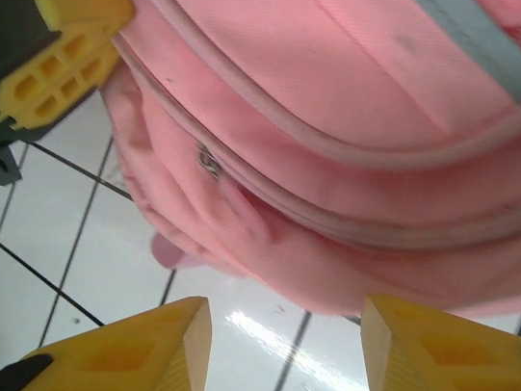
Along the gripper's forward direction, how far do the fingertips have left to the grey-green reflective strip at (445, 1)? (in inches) ~1.8 inches
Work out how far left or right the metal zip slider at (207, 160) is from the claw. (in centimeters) 2.8 centimeters left
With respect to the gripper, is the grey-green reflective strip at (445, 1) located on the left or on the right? Right
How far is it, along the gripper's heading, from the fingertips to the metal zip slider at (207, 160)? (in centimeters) ~6.0 centimeters
